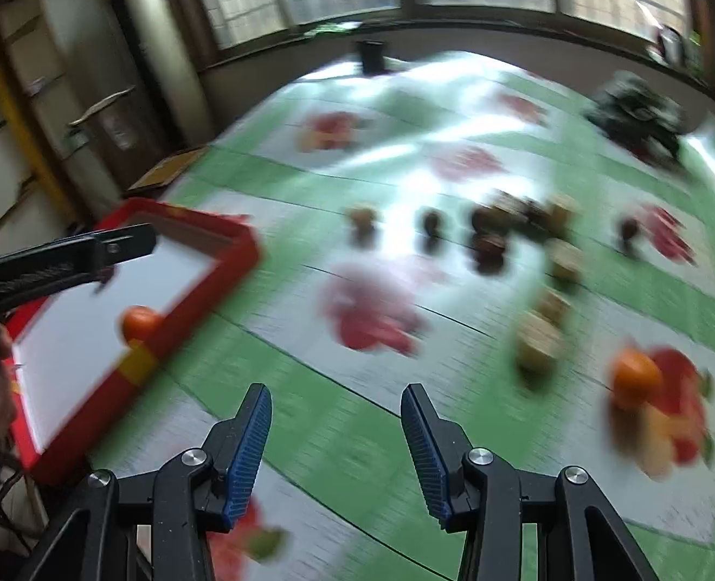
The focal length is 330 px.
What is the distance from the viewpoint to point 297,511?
0.135m

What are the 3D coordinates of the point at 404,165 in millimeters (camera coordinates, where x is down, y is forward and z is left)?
(-134, 339, -52)

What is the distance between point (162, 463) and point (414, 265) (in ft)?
0.701

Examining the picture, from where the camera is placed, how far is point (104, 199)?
155.6 cm

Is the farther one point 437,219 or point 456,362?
point 437,219

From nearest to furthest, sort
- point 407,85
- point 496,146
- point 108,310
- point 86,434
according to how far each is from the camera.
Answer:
point 86,434 → point 108,310 → point 496,146 → point 407,85

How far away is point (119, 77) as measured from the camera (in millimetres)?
1262

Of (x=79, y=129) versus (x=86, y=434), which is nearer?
(x=86, y=434)

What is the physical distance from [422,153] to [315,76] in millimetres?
302

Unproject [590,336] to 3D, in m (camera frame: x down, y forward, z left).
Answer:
(0.026, 0.170, -0.146)

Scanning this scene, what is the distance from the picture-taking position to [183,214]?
1.024ft

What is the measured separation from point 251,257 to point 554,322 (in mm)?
223

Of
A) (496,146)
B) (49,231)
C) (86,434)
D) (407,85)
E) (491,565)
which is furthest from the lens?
(49,231)

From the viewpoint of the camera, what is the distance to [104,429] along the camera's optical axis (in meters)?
0.172

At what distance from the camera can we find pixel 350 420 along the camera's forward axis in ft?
0.543

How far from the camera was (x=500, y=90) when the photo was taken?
1.399 feet

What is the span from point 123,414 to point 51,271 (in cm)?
14.7

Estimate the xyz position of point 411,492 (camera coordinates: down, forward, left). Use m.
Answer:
(0.094, 0.135, -0.027)

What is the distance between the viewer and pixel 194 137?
5.435 feet

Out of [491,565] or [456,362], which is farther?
[456,362]

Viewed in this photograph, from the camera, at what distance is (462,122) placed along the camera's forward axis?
390mm

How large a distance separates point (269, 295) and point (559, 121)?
1.552ft

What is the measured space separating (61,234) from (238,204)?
192.6cm
